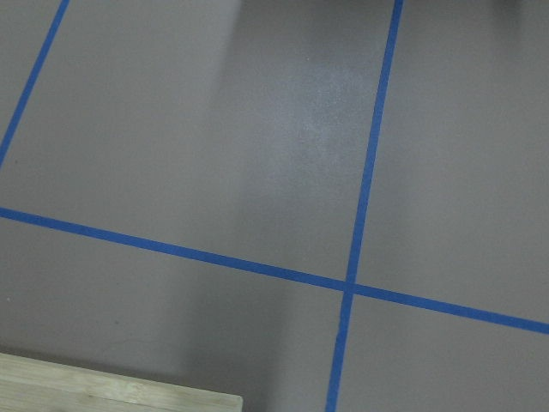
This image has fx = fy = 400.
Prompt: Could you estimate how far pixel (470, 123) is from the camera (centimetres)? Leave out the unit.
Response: 43.5

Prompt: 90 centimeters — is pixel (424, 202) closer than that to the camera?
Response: Yes

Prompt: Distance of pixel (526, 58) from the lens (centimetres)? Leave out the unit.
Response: 45.4

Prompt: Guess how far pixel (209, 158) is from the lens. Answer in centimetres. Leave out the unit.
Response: 43.2

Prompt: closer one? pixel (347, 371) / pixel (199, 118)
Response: pixel (347, 371)

